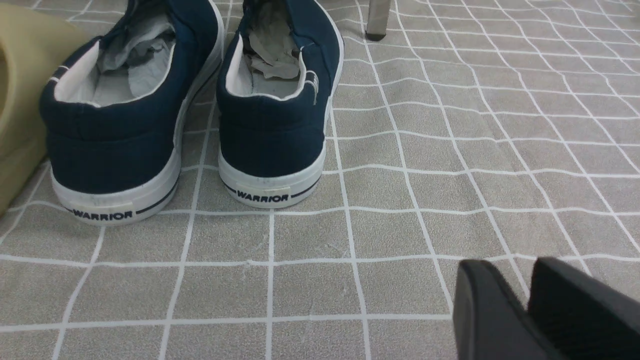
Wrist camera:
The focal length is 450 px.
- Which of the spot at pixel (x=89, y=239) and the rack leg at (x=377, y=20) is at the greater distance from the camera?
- the rack leg at (x=377, y=20)
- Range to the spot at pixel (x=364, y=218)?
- about 0.290 m
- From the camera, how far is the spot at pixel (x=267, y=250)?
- about 0.264 m
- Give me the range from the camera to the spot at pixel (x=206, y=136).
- about 0.338 m
